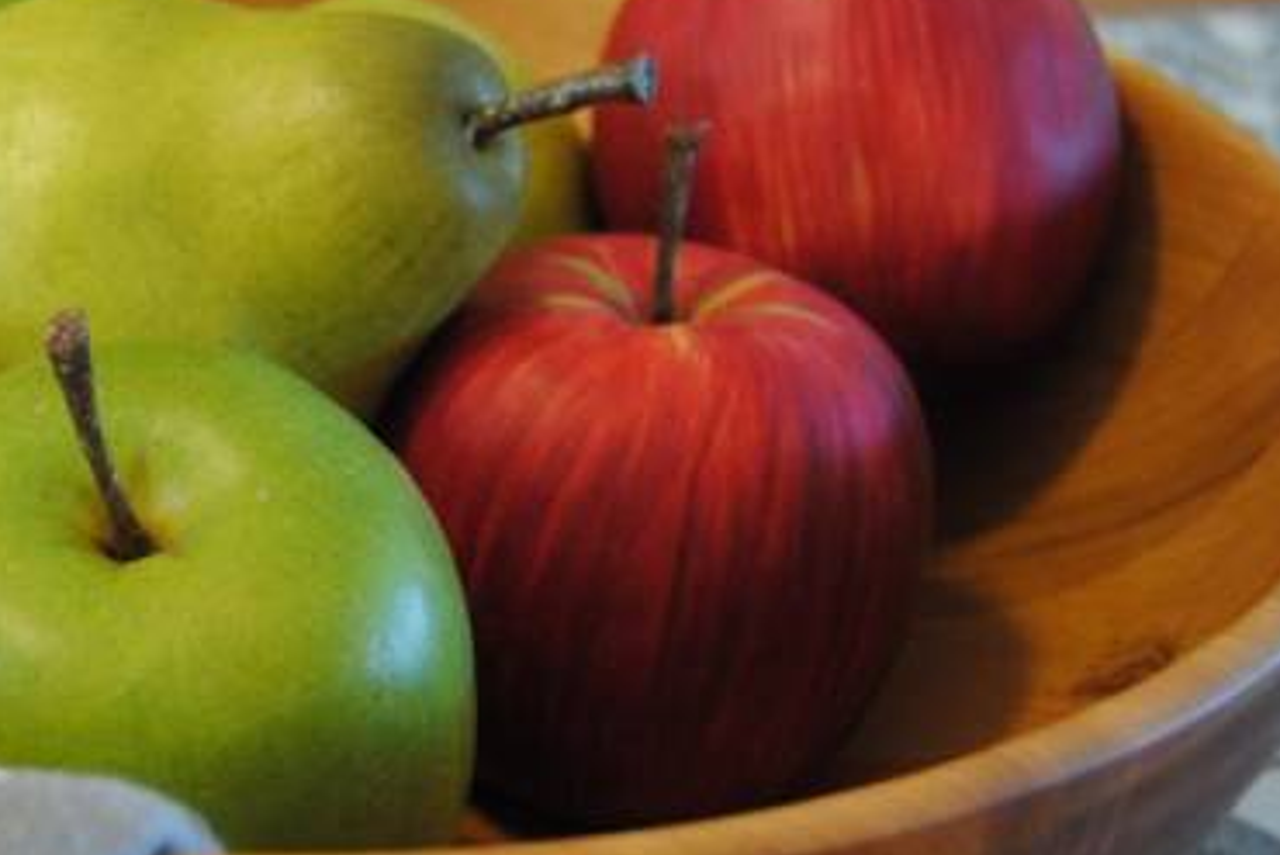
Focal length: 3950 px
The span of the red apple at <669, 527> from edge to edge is 3 in.
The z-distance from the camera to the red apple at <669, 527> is 19 in.
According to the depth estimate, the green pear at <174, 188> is 20 in from the camera.
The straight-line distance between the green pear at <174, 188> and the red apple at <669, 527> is 3 in.
